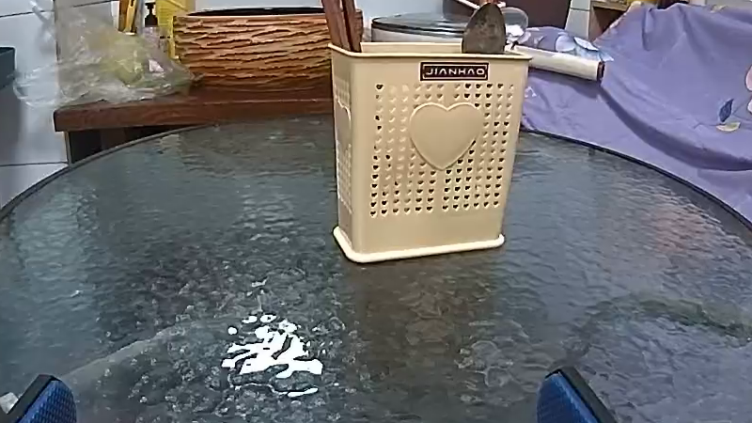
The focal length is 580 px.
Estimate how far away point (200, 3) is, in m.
1.352
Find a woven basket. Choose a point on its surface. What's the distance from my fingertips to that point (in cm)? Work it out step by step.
Where the fingertips would meet: at (308, 358), depth ≈ 13.1 cm
Woven basket: at (259, 47), depth ≈ 99.3 cm
Ahead = object depth - fingertip depth = 99.3 - 13.1 = 86.2 cm
Right of the fingertips ≈ -8.7 cm
Down from the fingertips ≈ -31.8 cm
Distance = sqrt(ahead^2 + right^2 + down^2) = sqrt(86.2^2 + (-8.7)^2 + (-31.8)^2) = 92.3 cm
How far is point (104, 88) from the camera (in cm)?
101.6
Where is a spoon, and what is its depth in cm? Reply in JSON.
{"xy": [485, 28], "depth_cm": 42.6}
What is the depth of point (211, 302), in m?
0.388
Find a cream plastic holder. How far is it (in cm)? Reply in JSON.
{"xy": [429, 150], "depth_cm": 41.0}
